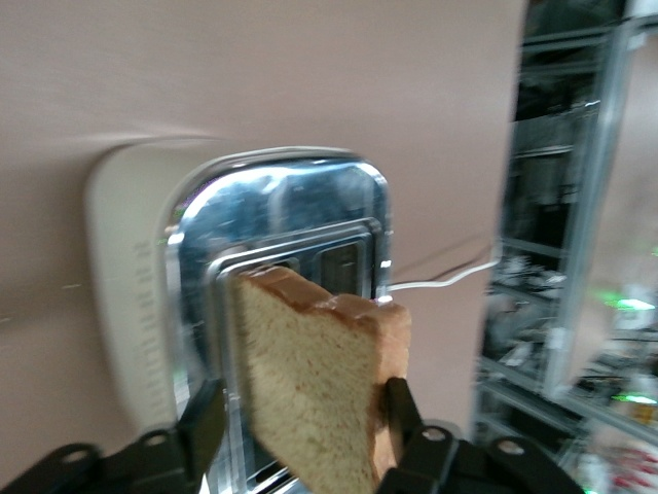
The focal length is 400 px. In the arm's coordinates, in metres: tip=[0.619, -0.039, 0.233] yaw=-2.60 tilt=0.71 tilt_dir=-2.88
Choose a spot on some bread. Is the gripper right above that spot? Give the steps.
Bread: pixel (323, 352)
Spot straight below the gripper: (272, 366)
Offset right in the picture ~ 0.006 m
Offset up in the picture ~ 0.018 m
Picture right, in the arm's axes = (cos(yaw), sin(yaw)) = (cos(-2.60), sin(-2.60)) = (-0.857, -0.516)
Picture up, in the arm's axes = (-sin(yaw), cos(yaw)) = (0.516, -0.857)
Move = offset right * picture right + offset up * picture up = 0.006 * (-0.857, -0.516) + 0.018 * (0.516, -0.857) = (0.004, -0.019) m
New position = tip + move = (0.619, -0.039) + (0.004, -0.019) = (0.623, -0.058) m
Length of the move = sqrt(0.004**2 + (-0.019)**2) = 0.019 m
Lined up (within 0.02 m)? 0.019 < 0.02, so yes
